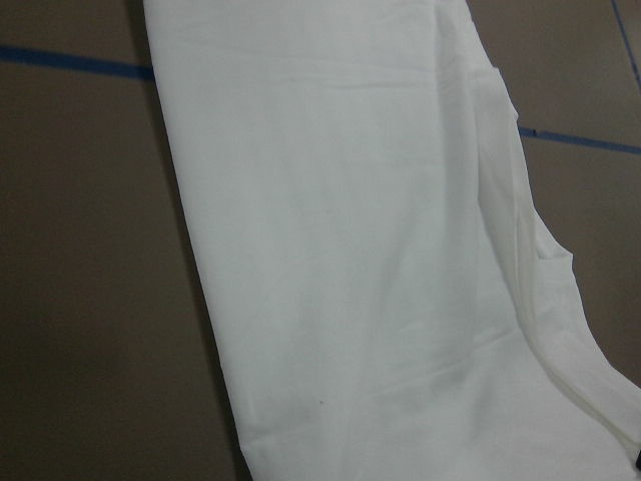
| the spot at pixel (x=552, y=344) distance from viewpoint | 39.9 cm |
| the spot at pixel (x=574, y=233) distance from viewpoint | 46.3 cm |
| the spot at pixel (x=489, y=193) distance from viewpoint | 41.3 cm |
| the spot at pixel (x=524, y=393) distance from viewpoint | 36.5 cm |
